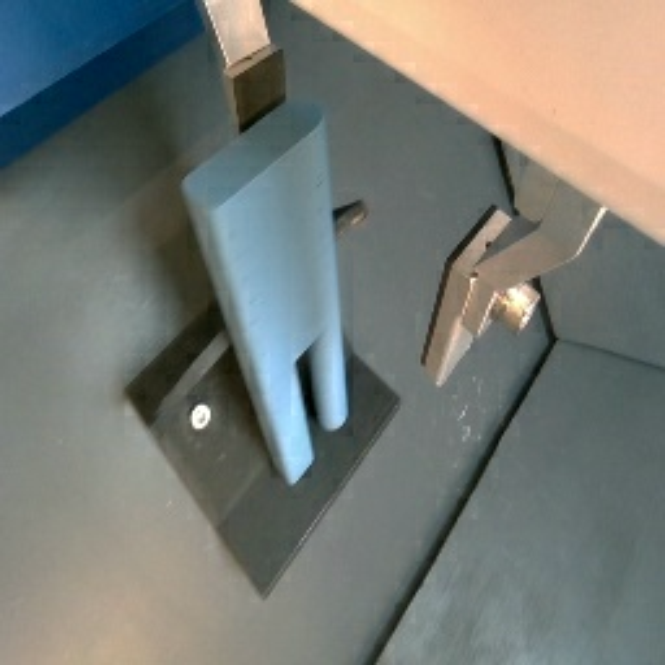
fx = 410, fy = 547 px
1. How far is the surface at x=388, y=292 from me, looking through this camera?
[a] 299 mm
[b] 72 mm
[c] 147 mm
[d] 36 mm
[a]
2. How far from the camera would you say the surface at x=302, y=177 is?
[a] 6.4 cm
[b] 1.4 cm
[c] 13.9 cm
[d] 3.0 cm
[c]
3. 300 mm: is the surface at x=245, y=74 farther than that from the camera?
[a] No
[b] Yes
[a]
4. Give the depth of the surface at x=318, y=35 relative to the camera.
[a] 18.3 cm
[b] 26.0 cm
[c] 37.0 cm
[b]
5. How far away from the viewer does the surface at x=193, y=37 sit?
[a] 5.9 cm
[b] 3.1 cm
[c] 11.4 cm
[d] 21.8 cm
[d]
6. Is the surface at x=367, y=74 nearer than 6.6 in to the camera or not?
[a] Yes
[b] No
[b]
